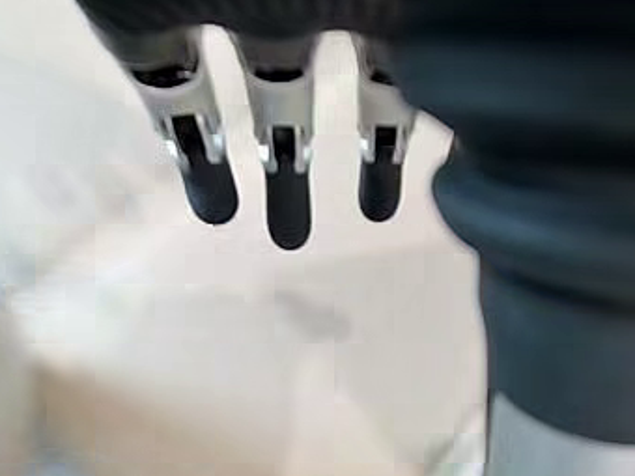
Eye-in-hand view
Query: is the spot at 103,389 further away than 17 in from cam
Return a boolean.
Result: false
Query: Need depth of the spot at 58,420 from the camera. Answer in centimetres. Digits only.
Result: 17.9
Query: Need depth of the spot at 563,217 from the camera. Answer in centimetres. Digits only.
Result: 5.1
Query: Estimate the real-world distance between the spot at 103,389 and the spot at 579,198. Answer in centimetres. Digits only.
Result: 17.1
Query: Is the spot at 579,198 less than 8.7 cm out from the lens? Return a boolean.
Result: true
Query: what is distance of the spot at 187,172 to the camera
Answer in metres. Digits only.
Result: 0.158
